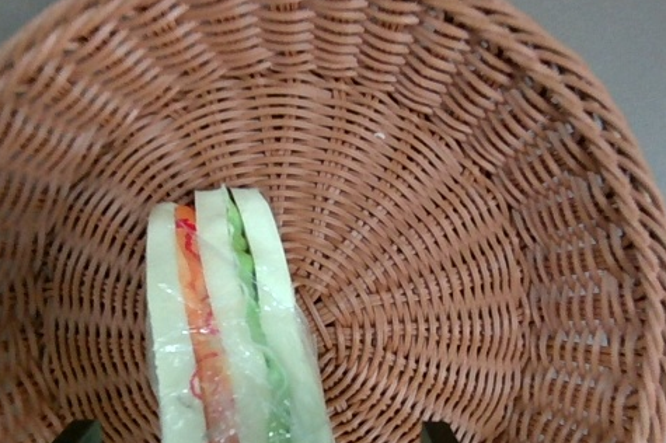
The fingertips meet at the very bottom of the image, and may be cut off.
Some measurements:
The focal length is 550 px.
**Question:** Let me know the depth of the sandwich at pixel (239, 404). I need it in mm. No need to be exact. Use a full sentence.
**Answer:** The camera's distance to the sandwich at pixel (239, 404) comes out to 163 millimetres.

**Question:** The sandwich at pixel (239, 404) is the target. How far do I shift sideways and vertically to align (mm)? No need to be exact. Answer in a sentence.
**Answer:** For the TCP to aim directly at the sandwich at pixel (239, 404), the required in-plane correction is 8 millimetres left and 8 millimetres up.

